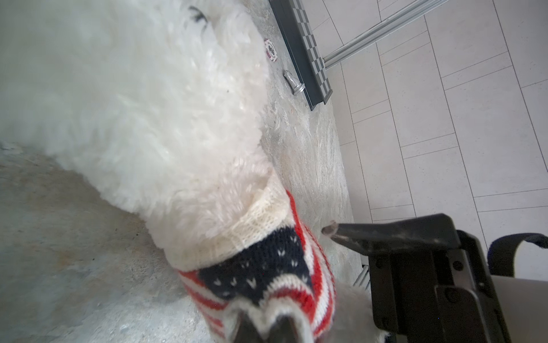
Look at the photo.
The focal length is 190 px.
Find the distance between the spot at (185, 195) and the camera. 3.2 in
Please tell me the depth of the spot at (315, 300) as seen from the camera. 3.5 in
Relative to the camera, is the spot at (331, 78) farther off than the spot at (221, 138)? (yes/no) Yes
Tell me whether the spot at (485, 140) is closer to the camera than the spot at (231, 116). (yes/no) No
